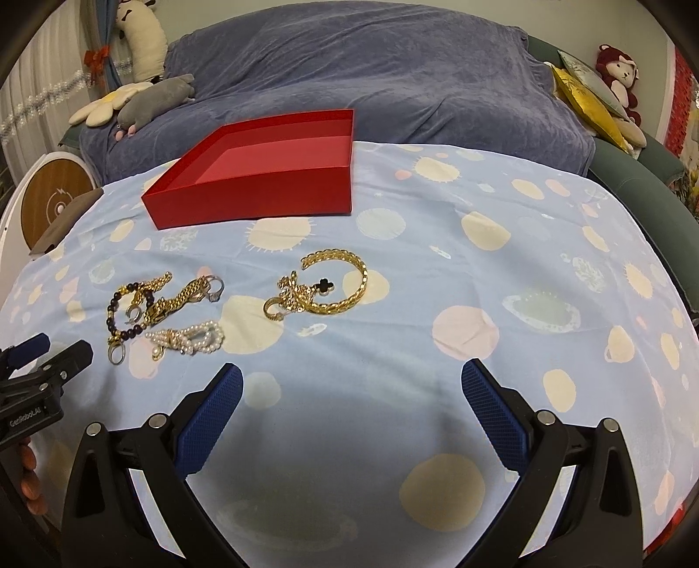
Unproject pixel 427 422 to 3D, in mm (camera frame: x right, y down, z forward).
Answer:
(43, 77, 131)

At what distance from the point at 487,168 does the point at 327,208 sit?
260 mm

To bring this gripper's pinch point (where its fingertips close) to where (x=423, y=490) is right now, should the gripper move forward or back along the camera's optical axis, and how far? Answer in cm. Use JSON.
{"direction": "back", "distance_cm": 2.4}

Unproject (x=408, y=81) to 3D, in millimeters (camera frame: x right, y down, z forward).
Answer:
(228, -784, 810)

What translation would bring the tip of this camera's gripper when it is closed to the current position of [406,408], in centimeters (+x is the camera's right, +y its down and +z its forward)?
(3.1, 3.4, 0.8)

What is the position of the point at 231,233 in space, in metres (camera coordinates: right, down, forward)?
(-0.116, -0.049, 0.243)

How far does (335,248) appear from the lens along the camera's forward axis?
0.22 m

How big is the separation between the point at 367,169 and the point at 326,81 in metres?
0.84

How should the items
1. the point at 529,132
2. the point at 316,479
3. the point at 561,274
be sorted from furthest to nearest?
the point at 529,132 > the point at 561,274 > the point at 316,479

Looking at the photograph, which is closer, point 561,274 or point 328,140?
point 561,274

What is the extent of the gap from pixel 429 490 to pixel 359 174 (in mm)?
314

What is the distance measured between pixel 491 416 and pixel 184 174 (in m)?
0.41

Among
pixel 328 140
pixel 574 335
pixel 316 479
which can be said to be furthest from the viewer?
pixel 328 140

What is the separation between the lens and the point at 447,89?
0.75 metres

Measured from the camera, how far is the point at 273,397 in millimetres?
143

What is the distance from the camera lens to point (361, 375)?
15.2cm

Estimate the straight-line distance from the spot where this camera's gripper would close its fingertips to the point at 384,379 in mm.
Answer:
34

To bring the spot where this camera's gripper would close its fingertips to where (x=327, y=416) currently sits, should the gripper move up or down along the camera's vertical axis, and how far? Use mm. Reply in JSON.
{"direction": "down", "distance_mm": 37}

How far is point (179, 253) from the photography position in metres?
0.23

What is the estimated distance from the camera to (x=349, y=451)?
12.3 cm

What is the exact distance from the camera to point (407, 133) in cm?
71.8

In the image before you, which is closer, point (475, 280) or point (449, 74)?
point (475, 280)

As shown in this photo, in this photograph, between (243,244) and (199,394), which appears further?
(243,244)

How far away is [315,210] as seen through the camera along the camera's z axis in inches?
9.79

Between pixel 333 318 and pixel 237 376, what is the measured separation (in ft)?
0.28

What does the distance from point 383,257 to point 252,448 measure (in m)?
0.17

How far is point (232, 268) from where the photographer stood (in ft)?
0.70
